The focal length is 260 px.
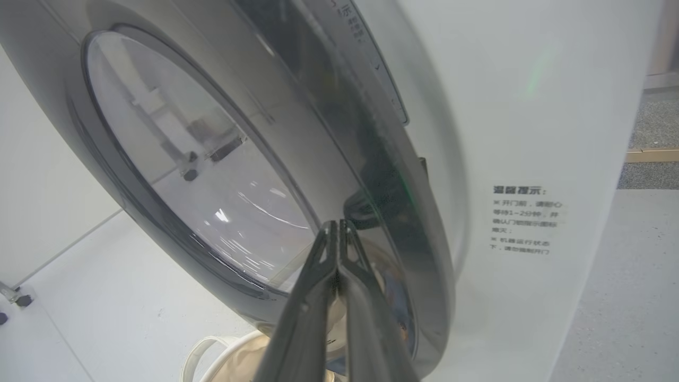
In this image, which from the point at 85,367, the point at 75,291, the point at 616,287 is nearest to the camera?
the point at 616,287

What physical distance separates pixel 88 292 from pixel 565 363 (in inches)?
67.30

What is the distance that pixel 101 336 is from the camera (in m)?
0.881

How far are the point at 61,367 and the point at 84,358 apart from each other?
98 millimetres

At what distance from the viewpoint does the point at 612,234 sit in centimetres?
60.1

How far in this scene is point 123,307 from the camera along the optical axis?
3.204 feet

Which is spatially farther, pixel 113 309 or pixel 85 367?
pixel 113 309

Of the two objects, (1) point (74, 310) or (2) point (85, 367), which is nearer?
(2) point (85, 367)

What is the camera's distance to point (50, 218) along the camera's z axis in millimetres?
1531

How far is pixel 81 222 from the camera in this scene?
164.0 cm

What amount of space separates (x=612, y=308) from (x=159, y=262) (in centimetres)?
150.6

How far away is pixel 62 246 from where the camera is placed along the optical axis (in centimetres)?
159.6

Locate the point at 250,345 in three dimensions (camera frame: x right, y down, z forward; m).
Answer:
(-0.151, 0.275, 0.456)

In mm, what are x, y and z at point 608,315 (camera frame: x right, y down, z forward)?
(529, 245, 476)

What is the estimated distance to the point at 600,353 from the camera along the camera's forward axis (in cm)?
43.2

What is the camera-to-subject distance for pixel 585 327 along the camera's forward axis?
0.475 m

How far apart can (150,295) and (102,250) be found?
0.801 meters

